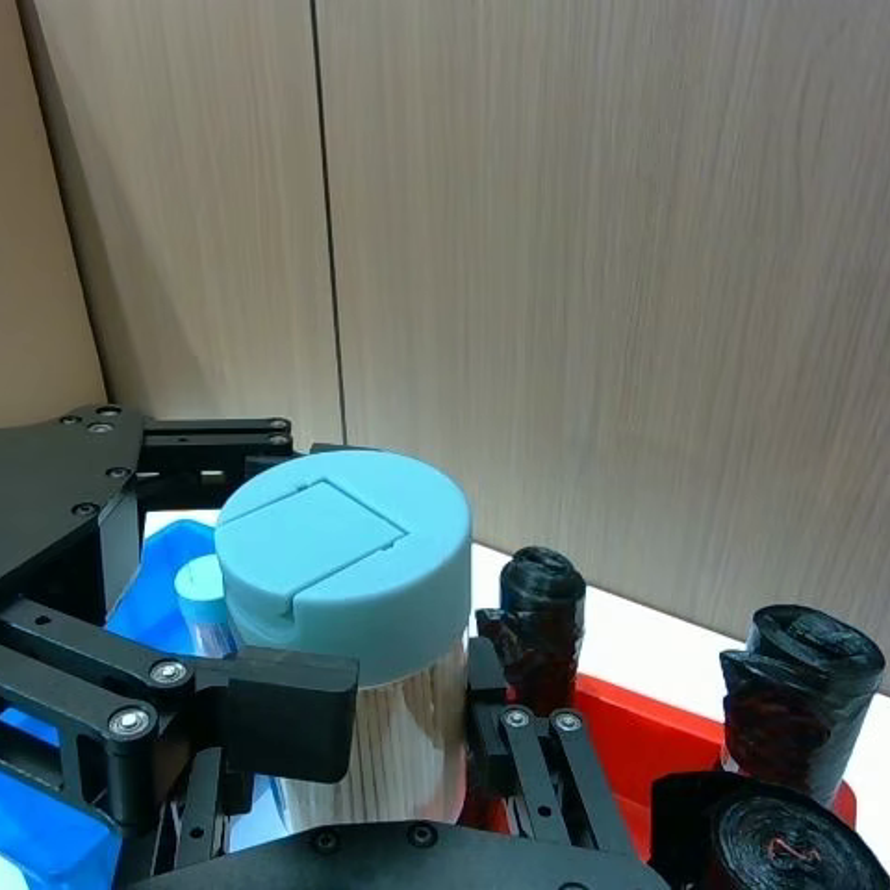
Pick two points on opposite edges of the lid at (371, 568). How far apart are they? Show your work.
Physical span ≈ 4.1 cm
Opposite edges: (223, 568), (470, 568)
Apparent span = 470 - 223 = 247 px
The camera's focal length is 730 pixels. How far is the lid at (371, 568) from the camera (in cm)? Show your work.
Depth = focal length * physical span / apparent span = 730 * 4.1 / 247 = 12.1 cm
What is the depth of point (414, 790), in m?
0.14
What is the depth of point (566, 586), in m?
0.34
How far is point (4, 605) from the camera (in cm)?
11.3
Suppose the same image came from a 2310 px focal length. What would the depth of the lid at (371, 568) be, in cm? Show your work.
Depth = focal length * physical span / apparent span = 2310 * 4.1 / 247 = 38.3 cm
